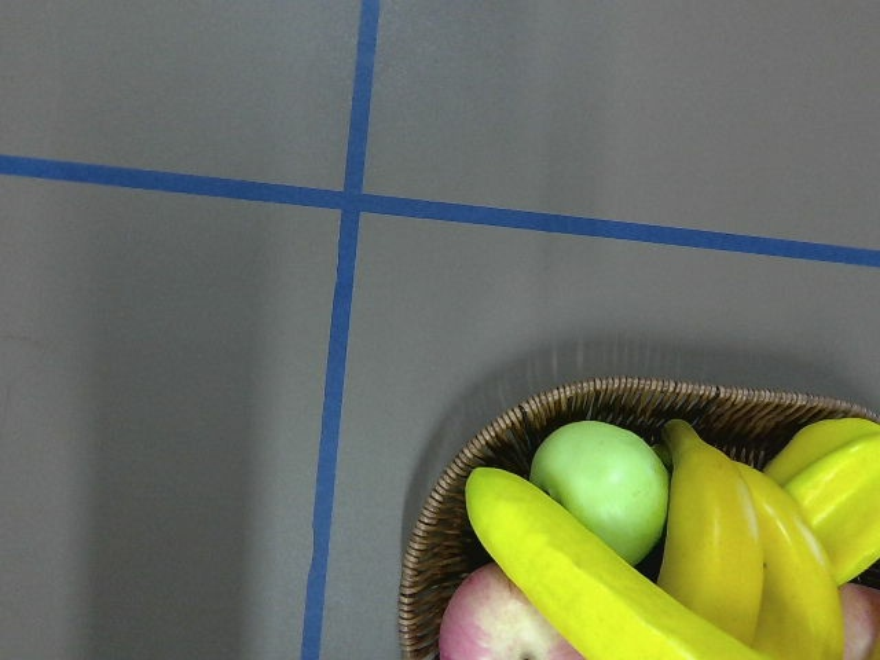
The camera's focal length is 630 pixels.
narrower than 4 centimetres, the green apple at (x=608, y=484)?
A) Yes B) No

B

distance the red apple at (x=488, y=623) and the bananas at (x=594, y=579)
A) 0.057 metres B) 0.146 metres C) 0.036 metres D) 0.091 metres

A

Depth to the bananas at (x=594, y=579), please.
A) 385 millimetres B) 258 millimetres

B

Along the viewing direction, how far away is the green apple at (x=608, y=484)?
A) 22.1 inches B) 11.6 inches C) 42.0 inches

B

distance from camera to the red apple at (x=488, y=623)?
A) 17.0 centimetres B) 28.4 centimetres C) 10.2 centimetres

B

